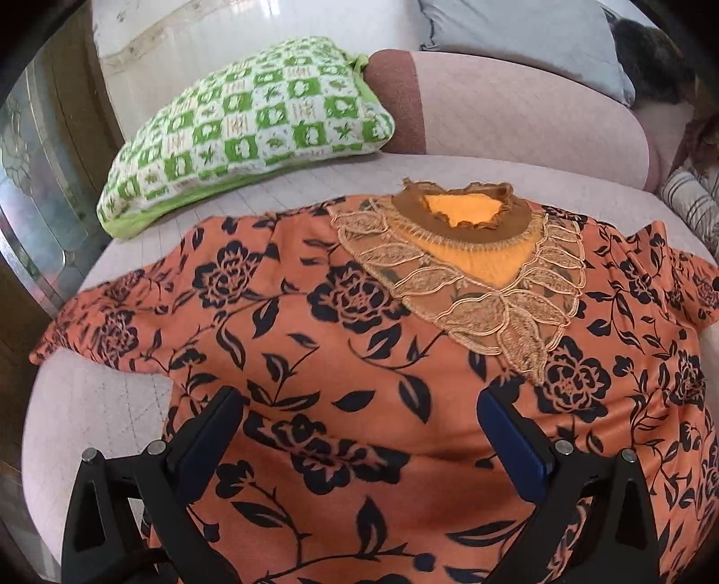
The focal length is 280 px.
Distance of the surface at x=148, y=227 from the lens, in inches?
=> 14.3 inches.
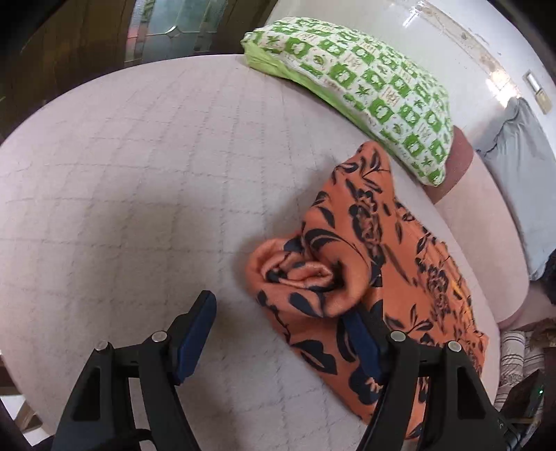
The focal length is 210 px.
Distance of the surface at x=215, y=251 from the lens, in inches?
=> 5.6 inches.
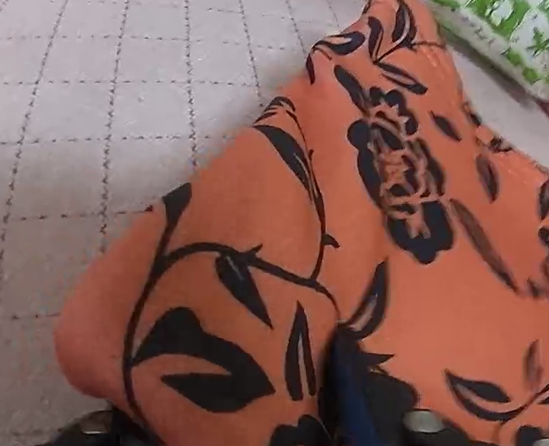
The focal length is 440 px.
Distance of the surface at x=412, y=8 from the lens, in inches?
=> 7.4 inches.
